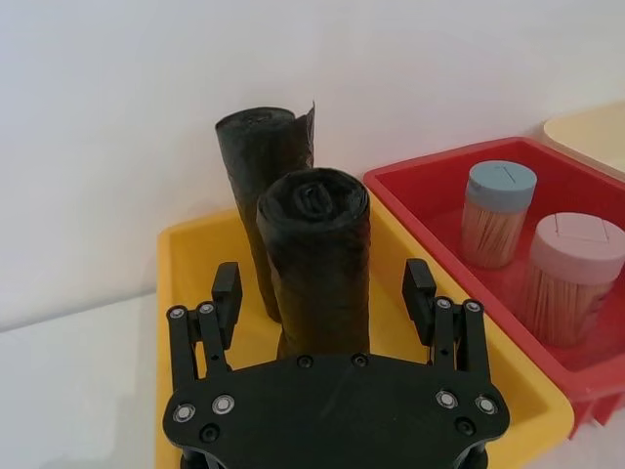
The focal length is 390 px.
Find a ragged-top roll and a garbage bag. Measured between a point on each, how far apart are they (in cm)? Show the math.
Ragged-top roll: pixel (313, 214), depth: about 15.4 cm
Garbage bag: pixel (266, 144), depth: about 22.6 cm
Offset across the image: about 5.3 cm
Depth offset = 22.6 - 15.4 = 7.2 cm
Distance = sqrt(offset across the image^2 + depth offset^2) = sqrt(5.3^2 + 7.2^2) = 8.9 cm
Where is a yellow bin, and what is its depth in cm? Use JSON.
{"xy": [193, 246], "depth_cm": 32.8}
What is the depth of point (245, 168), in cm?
23.9
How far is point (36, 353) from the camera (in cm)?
31.5
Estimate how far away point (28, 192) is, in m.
0.281
